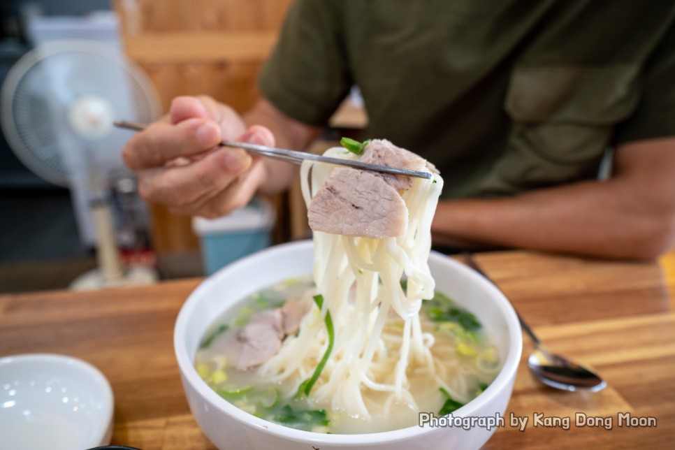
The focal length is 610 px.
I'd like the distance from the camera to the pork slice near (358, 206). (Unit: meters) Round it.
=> about 0.35 m
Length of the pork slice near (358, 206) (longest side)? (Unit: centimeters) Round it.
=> about 5 cm
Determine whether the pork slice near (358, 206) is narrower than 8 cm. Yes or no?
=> yes
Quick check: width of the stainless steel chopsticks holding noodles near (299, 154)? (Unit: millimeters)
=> about 7 mm
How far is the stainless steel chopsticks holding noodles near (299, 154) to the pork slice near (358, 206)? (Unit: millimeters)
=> about 49 mm
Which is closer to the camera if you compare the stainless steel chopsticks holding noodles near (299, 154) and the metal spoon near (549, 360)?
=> the stainless steel chopsticks holding noodles
